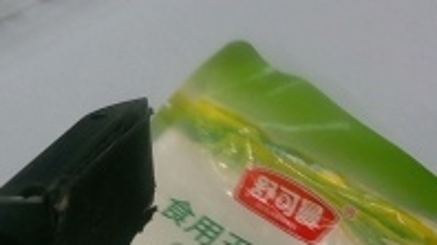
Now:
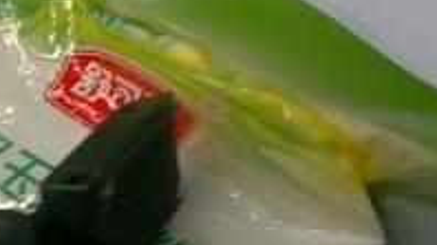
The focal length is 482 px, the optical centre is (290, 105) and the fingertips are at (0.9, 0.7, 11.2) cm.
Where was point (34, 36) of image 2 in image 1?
[221, 155]
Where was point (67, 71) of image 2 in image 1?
[246, 181]
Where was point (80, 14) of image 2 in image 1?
[255, 144]
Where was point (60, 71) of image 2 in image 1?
[241, 180]
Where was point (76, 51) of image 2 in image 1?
[251, 168]
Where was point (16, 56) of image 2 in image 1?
[213, 169]
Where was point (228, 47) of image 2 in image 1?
[352, 172]
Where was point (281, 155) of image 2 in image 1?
[395, 244]
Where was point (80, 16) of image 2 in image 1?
[255, 145]
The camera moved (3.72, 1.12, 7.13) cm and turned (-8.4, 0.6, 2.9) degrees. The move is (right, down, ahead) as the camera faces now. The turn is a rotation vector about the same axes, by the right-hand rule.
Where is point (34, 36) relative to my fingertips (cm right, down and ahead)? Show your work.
In image 1: (221, 155)
Lens distortion: small
Corrected for the turn = (221, 155) rotated by (8.4, -0.6, -2.9) degrees = (217, 88)
Disparity in x = 217 − 34 = 183 px
Pixels from centre = 217 − 290 = -73 px
Depth = (focal length × move right − pixels from centre × move ahead) / disparity = (482 × 3.72 − (-73) × 7.13) / 183 = (1793.04 − (-520.49)) / 183 = 2313.53 / 183 = 12.6 cm
Right of the camera = (x − centre x) × depth / focal length = (34 − 290) × 12.6 / 482 = -6.7 cm
Down from the camera = (y − centre y) × depth / focal length = (36 − 105) × 12.6 / 482 = -1.8 cm
From the fingertips = (right, down, depth) − fingertips = (-6.7, -1.8, 12.6) − (0.9, 0.7, 11.2) = (-7.6, -2.5, 1.4) cm
Would the fingertips close on that exact spot? no
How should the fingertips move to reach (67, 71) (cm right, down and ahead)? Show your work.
In image 1: (246, 181)
Lens distortion: small
Corrected for the turn = (246, 181) rotated by (8.4, -0.6, -2.9) degrees = (244, 112)
Disparity in x = 244 − 67 = 177 px
Pixels from centre = 244 − 290 = -46 px
Depth = (focal length × move right − pixels from centre × move ahead) / disparity = (482 × 3.72 − (-46) × 7.13) / 177 = (1793.04 − (-327.98)) / 177 = 2121.02 / 177 = 12.0 cm
Right of the camera = (x − centre x) × depth / focal length = (67 − 290) × 12.0 / 482 = -5.6 cm
Down from the camera = (y − centre y) × depth / focal length = (71 − 105) × 12.0 / 482 = -0.8 cm
From the fingertips = (right, down, depth) − fingertips = (-5.6, -0.8, 12.0) − (0.9, 0.7, 11.2) = (-6.5, -1.5, 0.8) cm
Would the fingertips close on that exact spot? no
